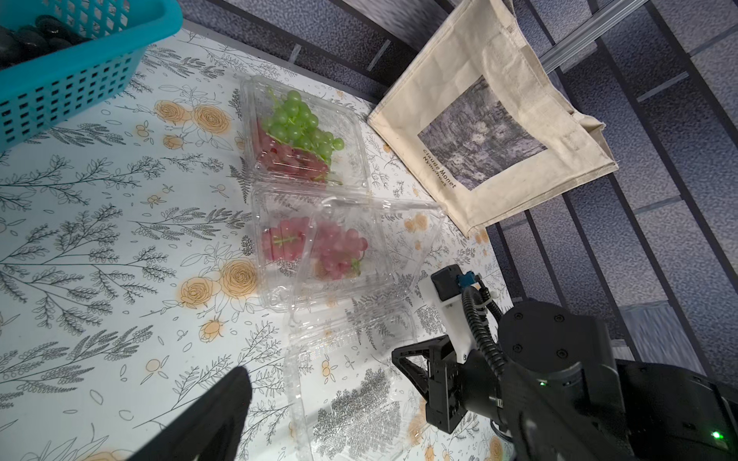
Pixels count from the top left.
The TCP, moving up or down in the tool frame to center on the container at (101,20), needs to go 14.3 cm up.
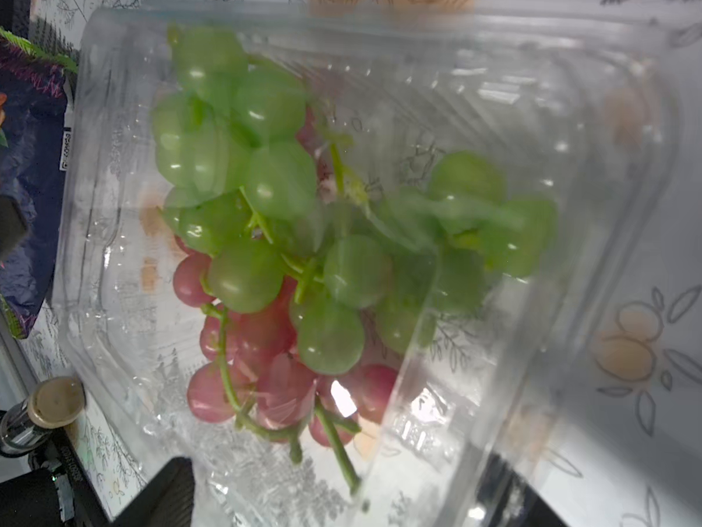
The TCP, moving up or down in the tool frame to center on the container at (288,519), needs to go 10.0 cm down.
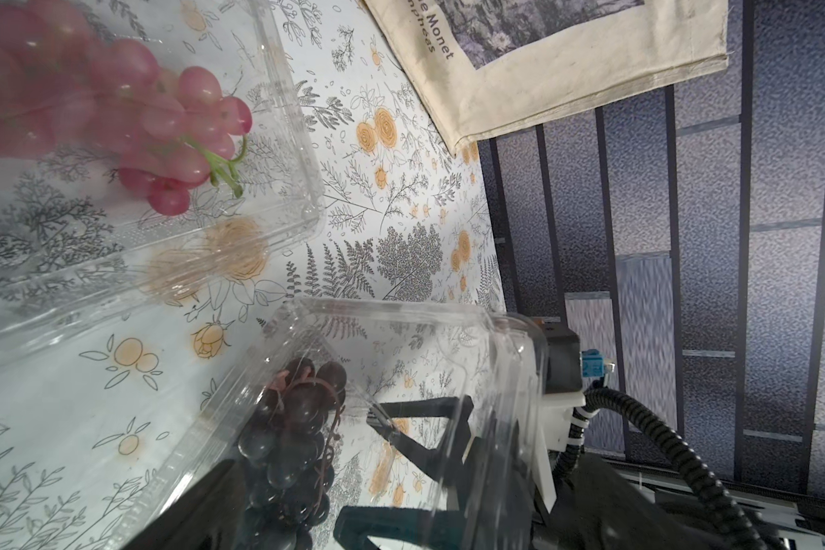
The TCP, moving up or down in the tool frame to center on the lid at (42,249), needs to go 3.2 cm up.
